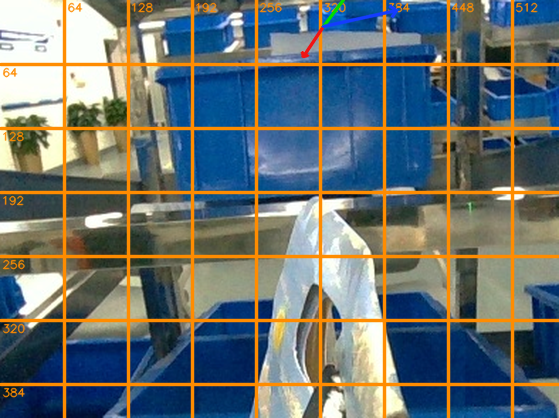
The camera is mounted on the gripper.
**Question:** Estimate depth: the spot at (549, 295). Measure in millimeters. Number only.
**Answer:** 1093

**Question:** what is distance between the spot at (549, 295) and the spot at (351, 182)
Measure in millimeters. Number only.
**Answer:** 613

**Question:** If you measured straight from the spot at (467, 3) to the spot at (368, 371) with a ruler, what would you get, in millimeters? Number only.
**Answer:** 1128

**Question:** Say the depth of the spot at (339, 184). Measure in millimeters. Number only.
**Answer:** 721

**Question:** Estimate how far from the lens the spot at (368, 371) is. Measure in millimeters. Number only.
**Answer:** 79

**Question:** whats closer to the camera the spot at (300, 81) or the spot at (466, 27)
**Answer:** spot at (300, 81)

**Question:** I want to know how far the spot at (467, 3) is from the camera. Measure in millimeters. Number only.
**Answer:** 1077

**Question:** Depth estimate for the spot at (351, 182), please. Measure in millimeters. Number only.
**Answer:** 720

